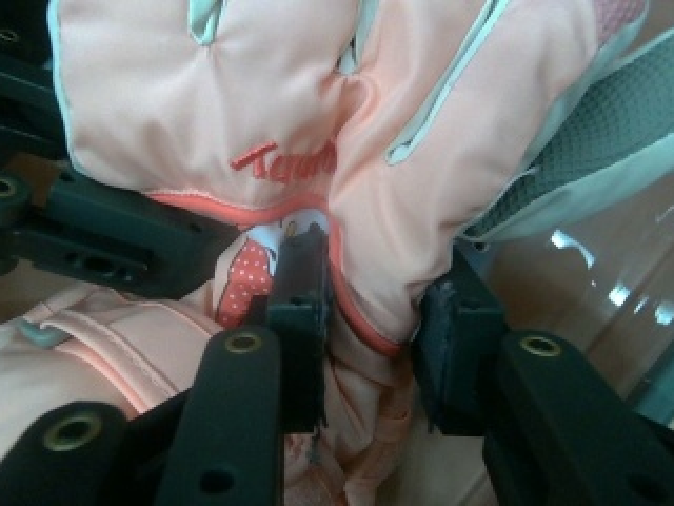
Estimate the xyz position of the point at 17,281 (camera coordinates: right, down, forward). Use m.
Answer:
(-0.132, 0.012, 0.183)

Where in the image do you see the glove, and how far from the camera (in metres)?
[295, 95], 0.076 metres

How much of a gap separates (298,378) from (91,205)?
0.055 metres

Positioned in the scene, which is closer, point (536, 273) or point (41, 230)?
point (41, 230)

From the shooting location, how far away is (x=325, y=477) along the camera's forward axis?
0.092 meters

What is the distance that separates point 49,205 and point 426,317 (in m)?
0.077

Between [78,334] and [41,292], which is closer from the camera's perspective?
[78,334]

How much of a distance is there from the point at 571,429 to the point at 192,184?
0.256 feet

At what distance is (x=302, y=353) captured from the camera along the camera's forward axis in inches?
2.88

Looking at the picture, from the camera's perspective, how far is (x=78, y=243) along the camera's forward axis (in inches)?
3.64

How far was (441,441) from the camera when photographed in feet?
0.505

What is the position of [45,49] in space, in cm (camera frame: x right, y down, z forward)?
(-7.8, -5.4, 11.9)

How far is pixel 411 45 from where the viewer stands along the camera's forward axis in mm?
70

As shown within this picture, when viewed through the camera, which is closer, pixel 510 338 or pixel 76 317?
pixel 510 338

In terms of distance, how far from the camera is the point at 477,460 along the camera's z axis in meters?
0.149

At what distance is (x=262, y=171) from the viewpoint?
0.091 meters

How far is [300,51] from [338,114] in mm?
12

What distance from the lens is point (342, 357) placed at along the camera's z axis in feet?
0.291
